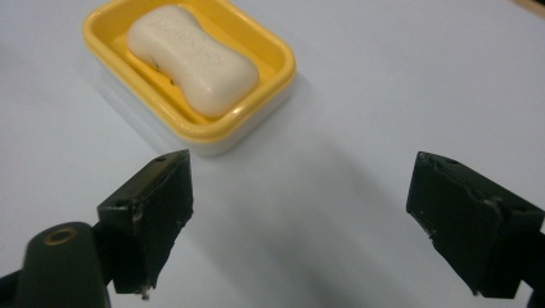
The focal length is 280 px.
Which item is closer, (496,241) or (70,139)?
(496,241)

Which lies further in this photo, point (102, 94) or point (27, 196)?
point (102, 94)

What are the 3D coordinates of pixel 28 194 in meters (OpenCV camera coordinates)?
(-0.148, 0.025, 0.169)

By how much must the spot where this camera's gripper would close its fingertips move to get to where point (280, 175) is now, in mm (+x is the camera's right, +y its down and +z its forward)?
(-3, 8, 76)

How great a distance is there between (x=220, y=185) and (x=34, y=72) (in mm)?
166

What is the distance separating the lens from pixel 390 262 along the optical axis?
6.71 inches

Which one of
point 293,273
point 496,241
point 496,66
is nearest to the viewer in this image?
point 496,241

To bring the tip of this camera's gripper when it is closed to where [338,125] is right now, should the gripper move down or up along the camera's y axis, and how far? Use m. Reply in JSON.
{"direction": "up", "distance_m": 0.028}

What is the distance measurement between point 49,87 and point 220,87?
0.445 feet

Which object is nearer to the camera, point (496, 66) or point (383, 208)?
point (383, 208)

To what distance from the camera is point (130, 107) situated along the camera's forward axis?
0.200 metres

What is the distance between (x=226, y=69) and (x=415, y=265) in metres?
0.167

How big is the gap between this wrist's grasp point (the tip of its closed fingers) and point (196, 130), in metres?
0.070

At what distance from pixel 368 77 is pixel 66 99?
230 mm

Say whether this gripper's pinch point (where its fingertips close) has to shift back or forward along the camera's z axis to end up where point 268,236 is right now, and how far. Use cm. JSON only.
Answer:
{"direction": "forward", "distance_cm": 5.8}

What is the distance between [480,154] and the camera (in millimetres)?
209

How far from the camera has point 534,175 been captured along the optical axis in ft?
0.672

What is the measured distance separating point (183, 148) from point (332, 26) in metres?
0.172

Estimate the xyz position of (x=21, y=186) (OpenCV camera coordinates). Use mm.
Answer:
(-154, 20, 171)

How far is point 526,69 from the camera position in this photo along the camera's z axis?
0.819 ft

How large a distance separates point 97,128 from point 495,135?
296 mm

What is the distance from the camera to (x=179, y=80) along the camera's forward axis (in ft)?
0.563

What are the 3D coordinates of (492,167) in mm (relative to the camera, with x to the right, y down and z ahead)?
(163, 10, 205)

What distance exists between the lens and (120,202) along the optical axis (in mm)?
63

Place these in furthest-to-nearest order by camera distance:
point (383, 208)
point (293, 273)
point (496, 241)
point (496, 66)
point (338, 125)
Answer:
1. point (496, 66)
2. point (338, 125)
3. point (383, 208)
4. point (293, 273)
5. point (496, 241)

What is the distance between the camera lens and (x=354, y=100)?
0.719ft

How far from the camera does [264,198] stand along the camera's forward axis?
0.181 metres
